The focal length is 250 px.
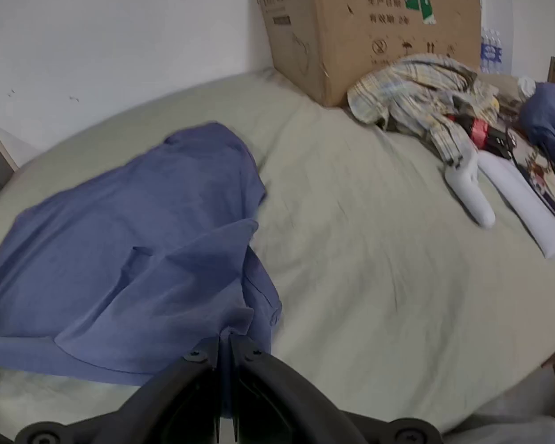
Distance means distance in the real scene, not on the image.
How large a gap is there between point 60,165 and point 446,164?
1046 mm

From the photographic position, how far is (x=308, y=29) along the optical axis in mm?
475

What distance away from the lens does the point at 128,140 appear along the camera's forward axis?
1.992ft

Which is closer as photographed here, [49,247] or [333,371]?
[333,371]

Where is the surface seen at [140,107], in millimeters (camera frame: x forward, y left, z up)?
(872, 548, 487)

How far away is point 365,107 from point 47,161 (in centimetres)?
114.1

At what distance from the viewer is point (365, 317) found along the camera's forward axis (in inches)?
8.39

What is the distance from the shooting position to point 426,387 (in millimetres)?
157

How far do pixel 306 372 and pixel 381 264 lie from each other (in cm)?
13.2

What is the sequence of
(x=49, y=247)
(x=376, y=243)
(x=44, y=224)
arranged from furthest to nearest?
1. (x=44, y=224)
2. (x=49, y=247)
3. (x=376, y=243)

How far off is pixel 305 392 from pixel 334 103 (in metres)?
0.603

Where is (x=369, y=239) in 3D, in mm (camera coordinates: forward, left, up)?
(275, -104, -19)

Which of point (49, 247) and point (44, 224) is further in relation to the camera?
point (44, 224)

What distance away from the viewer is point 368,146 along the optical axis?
0.409 m

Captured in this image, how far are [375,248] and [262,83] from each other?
28.90 inches

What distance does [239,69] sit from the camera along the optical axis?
0.975m

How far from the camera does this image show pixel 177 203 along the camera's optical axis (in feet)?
1.116

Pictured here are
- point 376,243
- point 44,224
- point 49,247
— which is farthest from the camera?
point 44,224

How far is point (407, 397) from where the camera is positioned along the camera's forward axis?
15.5 centimetres

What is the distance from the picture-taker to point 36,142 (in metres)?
0.861

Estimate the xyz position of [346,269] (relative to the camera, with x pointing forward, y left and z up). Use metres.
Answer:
(0.251, -0.072, -0.048)

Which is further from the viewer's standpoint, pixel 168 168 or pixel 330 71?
pixel 330 71

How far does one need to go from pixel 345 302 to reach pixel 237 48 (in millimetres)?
1082
